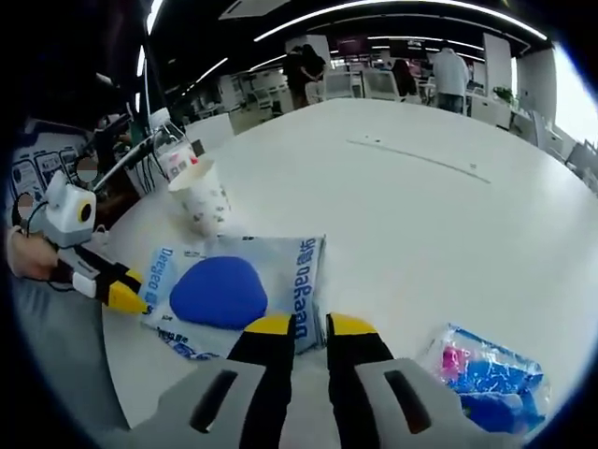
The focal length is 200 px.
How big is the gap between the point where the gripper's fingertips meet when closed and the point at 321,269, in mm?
46

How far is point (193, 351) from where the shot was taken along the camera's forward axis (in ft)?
0.398

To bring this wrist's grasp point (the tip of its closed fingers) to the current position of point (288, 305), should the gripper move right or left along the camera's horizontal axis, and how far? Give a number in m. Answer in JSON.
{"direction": "left", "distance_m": 0.026}

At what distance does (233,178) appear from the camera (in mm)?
348

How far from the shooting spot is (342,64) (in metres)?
2.359

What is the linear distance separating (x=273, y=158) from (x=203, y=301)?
0.303 m

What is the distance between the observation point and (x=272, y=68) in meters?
3.904

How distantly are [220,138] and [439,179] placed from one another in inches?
80.16

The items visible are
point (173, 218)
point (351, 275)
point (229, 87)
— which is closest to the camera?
point (351, 275)

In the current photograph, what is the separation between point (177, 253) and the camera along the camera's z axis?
201 millimetres

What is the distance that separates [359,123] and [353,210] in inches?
14.23

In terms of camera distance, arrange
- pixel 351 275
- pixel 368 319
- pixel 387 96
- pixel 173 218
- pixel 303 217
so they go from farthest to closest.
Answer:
pixel 387 96 → pixel 173 218 → pixel 303 217 → pixel 351 275 → pixel 368 319

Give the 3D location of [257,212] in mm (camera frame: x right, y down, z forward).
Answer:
(-65, -19, 250)

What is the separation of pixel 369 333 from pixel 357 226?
13.1 centimetres

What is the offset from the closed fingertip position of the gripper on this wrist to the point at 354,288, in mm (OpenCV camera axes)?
(26, -6, 23)

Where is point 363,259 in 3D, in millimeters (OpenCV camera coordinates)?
(50, 28, 169)

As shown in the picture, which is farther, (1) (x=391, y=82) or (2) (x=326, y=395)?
(1) (x=391, y=82)

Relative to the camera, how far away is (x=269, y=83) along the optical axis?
399.8cm

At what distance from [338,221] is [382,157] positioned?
170mm

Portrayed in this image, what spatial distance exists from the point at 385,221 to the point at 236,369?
18.6cm

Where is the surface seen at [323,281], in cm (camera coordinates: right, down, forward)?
(1.3, 4.5, 16.1)

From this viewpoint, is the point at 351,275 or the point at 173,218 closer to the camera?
the point at 351,275

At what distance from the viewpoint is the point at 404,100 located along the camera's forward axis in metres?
1.839

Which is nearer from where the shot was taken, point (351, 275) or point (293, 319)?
point (293, 319)

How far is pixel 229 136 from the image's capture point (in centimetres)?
179.4

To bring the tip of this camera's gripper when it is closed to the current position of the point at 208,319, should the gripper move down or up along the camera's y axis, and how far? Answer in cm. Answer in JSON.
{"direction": "down", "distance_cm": 2.2}

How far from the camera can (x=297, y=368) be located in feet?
0.368
